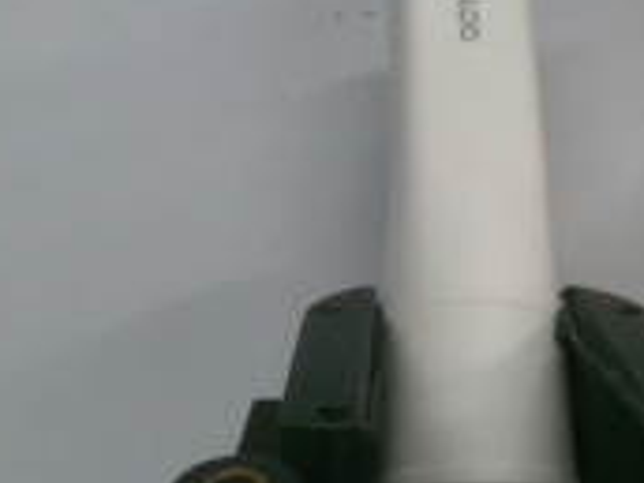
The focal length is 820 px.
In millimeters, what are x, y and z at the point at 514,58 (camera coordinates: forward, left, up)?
(99, -23, 22)

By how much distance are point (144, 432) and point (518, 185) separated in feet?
0.225

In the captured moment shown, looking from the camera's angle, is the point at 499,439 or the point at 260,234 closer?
the point at 499,439

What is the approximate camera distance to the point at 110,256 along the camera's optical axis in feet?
0.451

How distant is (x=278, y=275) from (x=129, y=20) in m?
0.061

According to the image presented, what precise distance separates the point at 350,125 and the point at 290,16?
0.090 feet

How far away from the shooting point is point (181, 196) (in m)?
0.143

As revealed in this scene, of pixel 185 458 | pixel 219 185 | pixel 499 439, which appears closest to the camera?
pixel 499 439

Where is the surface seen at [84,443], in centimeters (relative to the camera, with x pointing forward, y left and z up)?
(12.3, 3.6, -3.1)

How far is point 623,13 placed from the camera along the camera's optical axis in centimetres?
16.2

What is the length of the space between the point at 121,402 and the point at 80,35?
0.073 meters

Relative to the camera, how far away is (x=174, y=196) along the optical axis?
143 millimetres

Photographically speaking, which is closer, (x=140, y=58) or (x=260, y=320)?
(x=260, y=320)

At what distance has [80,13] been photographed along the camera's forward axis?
0.162m

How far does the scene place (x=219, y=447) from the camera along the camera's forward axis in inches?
4.82

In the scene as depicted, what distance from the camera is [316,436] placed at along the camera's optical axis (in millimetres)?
67

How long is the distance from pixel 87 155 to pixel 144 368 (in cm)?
4.1

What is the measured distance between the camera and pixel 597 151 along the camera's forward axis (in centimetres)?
14.7

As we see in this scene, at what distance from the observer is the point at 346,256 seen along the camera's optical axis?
5.40 inches

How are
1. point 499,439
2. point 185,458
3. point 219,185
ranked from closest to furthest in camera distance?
1. point 499,439
2. point 185,458
3. point 219,185

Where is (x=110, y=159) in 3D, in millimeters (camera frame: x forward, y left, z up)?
(146, 36, 14)

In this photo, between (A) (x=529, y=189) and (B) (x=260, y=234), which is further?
(B) (x=260, y=234)

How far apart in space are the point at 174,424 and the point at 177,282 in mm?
24
